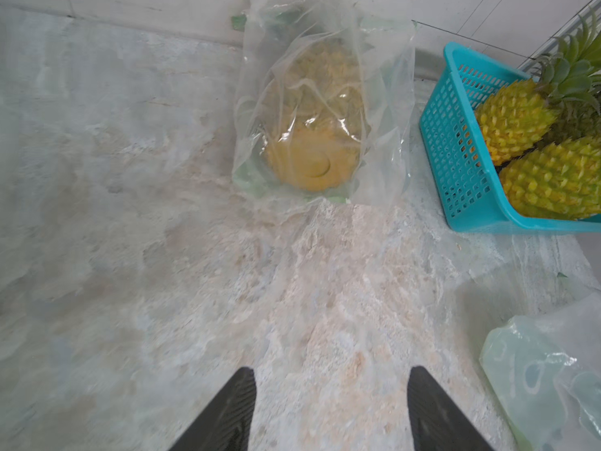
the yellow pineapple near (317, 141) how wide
8.3 cm
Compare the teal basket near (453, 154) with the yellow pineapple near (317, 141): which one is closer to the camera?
the yellow pineapple
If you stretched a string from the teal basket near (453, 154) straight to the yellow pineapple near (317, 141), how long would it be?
23.0 cm
